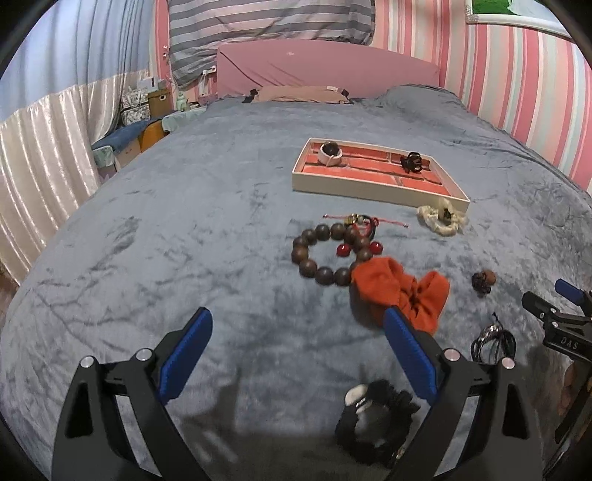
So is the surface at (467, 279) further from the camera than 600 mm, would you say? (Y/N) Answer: N
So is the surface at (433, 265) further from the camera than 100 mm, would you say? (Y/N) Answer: Y
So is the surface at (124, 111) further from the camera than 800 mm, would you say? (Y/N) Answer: Y
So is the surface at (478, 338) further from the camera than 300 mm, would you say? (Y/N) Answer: N
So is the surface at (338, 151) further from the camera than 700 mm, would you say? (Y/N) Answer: N
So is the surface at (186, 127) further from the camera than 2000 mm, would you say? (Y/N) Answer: N
